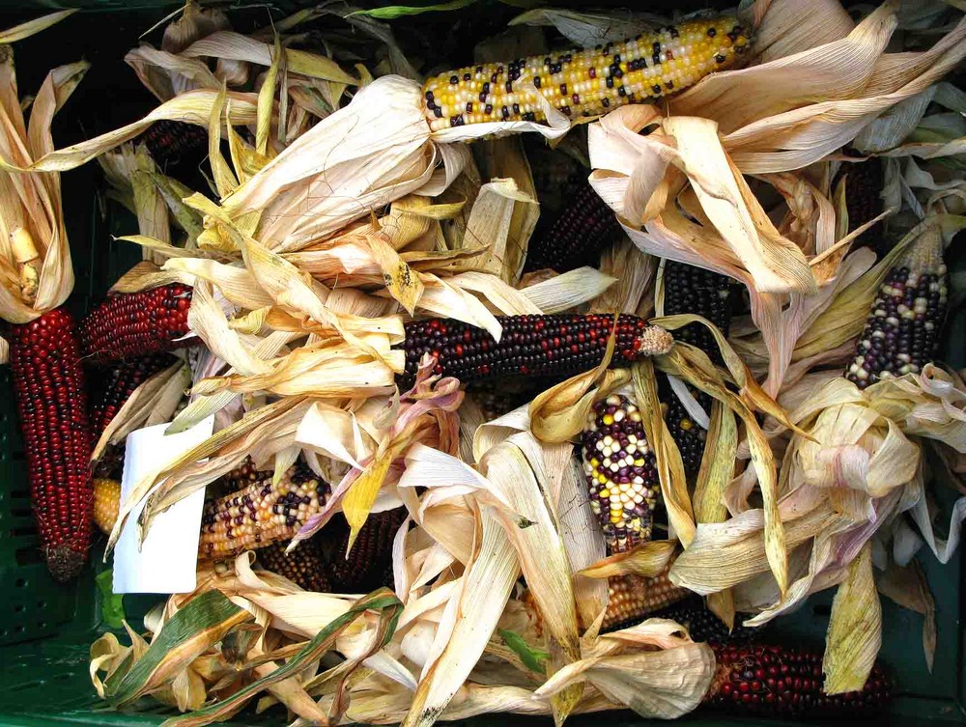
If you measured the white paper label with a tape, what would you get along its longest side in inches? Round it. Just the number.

4

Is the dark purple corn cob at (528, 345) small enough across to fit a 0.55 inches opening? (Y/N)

N

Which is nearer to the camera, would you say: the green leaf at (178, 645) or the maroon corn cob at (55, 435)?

green leaf

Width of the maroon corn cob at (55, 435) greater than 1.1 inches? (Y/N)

Y

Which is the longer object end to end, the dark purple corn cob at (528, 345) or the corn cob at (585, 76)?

corn cob

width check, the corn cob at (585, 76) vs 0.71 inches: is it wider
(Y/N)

Y

